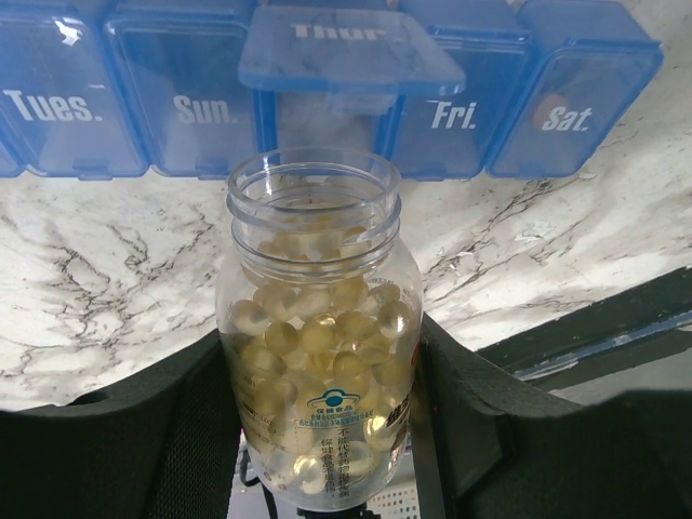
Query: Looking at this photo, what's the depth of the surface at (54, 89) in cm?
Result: 8.3 cm.
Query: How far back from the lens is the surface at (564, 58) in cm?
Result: 8.7 cm.
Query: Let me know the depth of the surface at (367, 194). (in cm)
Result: 9.7 cm.
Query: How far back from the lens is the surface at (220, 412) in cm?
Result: 10.3 cm.
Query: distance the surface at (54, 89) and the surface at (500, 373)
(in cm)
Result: 10.7 cm.
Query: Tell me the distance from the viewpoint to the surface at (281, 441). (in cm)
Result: 10.2 cm.
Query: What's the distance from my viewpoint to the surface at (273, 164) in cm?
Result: 9.9 cm.
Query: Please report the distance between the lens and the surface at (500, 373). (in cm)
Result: 8.8 cm.
